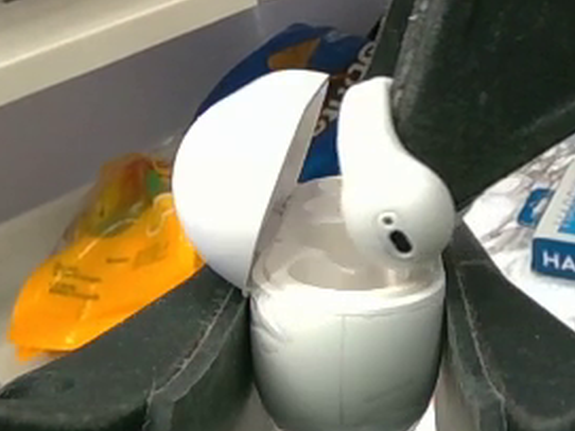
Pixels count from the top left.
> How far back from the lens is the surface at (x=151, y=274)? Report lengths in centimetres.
54.0 cm
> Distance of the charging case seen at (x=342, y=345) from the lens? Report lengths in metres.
0.094 m
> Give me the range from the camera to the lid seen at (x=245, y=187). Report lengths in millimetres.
100 mm
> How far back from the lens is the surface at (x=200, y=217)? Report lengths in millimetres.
101 mm
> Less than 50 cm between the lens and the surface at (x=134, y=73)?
No
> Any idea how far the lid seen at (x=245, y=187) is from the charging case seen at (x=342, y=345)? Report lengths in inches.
0.9 in
